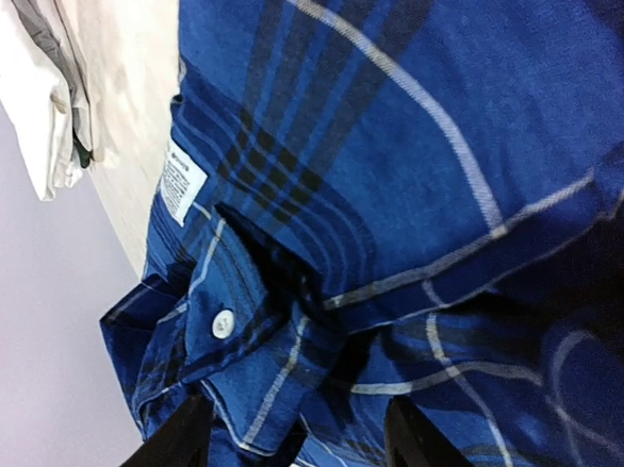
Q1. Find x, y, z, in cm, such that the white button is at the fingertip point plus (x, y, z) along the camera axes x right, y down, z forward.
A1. -3.0, -1.2, 5.3

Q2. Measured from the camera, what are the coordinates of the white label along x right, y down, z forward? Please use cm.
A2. -5.3, -2.3, 16.5

